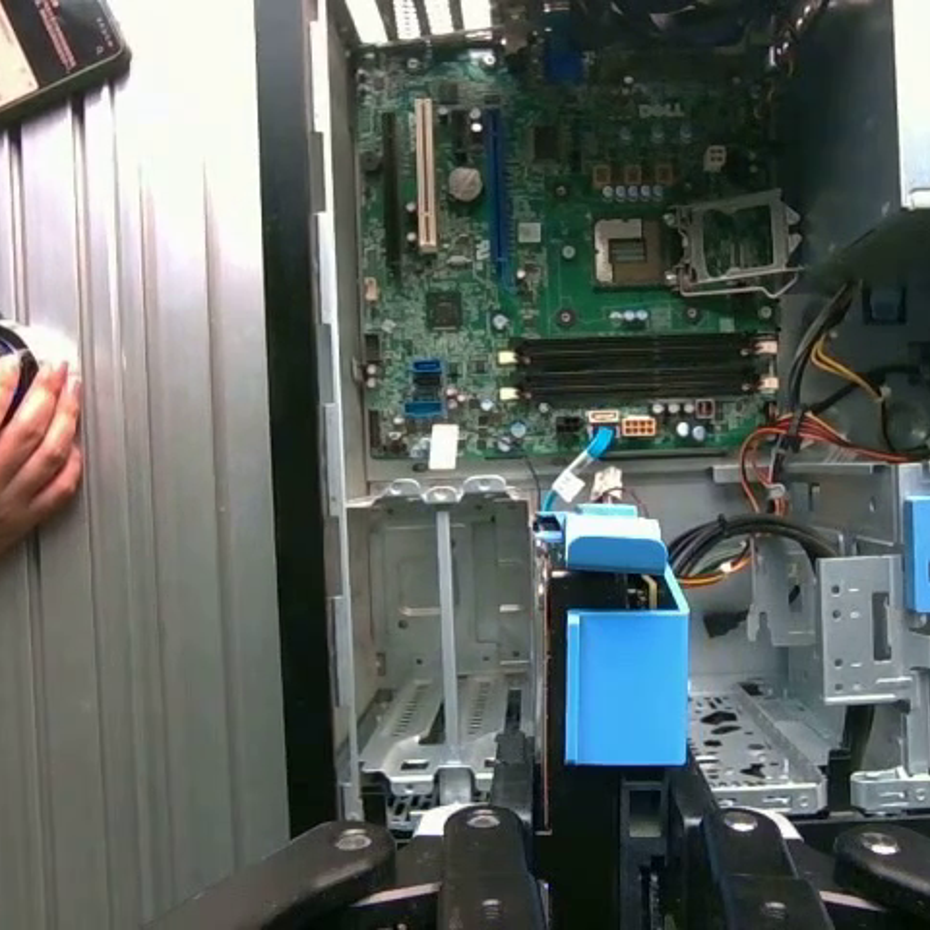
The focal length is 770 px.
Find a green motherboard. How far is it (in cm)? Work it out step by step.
Location: (560, 227)
Opposite edges: (363, 252), (787, 252)
Size in pixels = 787 - 363 = 424 px
Actual size ~ 24.4 cm
Distance = focal length * actual size / size in pixels = 770 * 24.4 / 424 = 44.3 cm
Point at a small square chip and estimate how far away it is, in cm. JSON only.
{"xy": [444, 309], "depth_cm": 44.9}
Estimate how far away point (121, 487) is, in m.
0.469
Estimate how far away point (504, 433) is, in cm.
45.1
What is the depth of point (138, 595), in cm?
47.0
